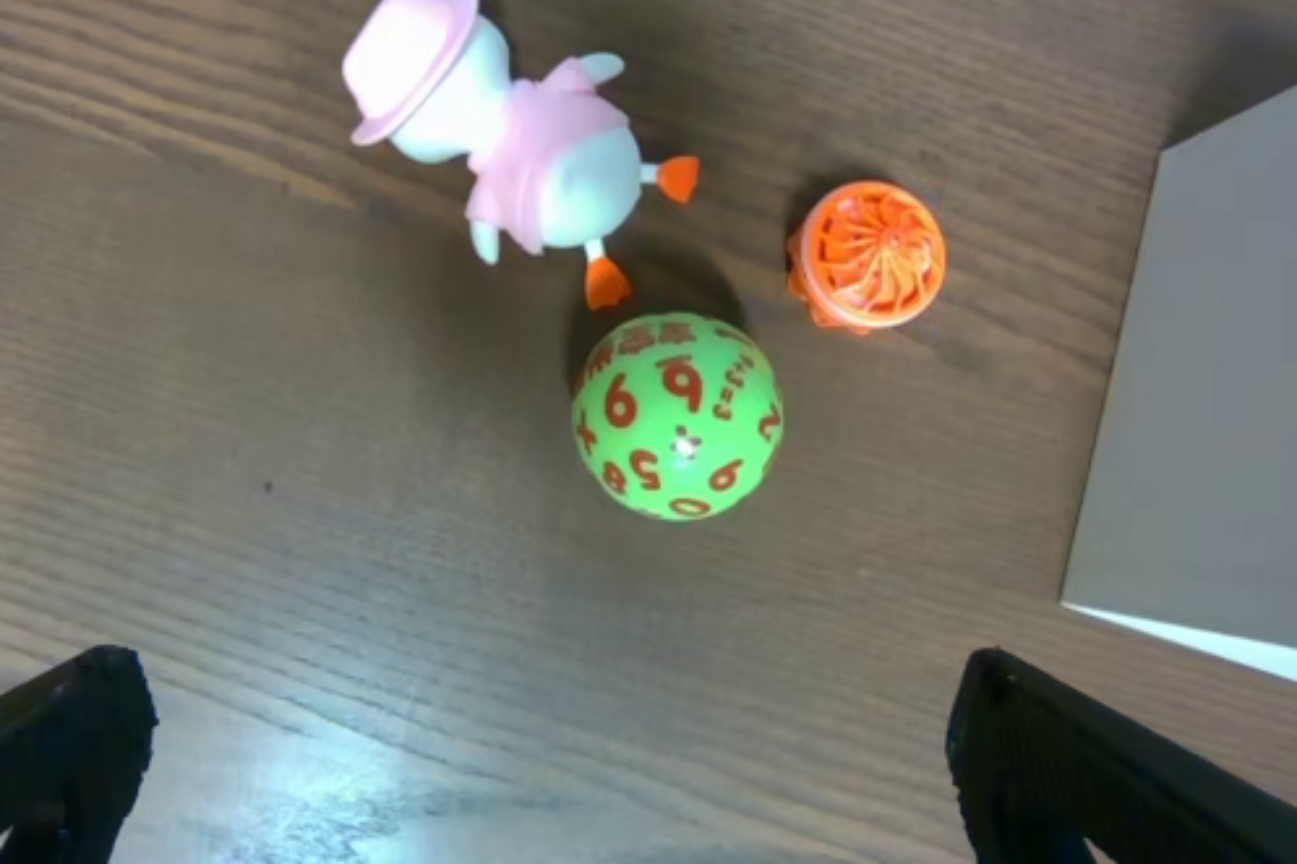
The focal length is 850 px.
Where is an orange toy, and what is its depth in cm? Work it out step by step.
Pixel: (870, 251)
Edges: (792, 257), (943, 257)
Apparent size = 943 - 792 = 151 px
Physical size ~ 5.3 cm
Depth = focal length * physical size / apparent size = 850 * 5.3 / 151 = 29.8 cm
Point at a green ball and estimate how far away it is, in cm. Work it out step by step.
Pixel: (677, 411)
Edges: (572, 416), (781, 416)
Apparent size = 781 - 572 = 209 px
Physical size ~ 6.3 cm
Depth = focal length * physical size / apparent size = 850 * 6.3 / 209 = 25.6 cm
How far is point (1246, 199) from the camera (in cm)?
28.5
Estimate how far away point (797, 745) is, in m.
0.298
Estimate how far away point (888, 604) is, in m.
0.306
